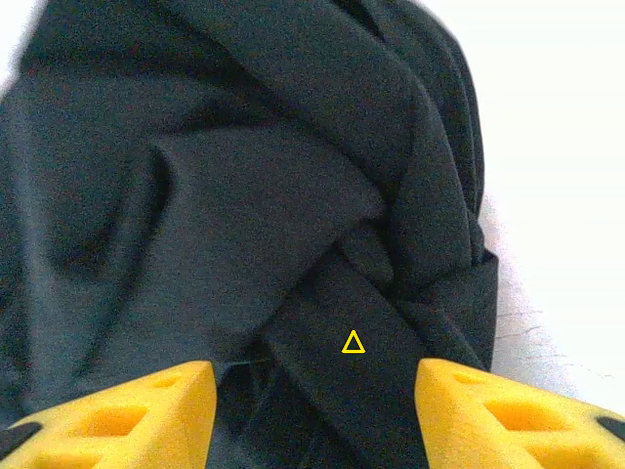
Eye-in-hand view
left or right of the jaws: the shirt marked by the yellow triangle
right
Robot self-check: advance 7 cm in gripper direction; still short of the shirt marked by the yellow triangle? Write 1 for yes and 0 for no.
0
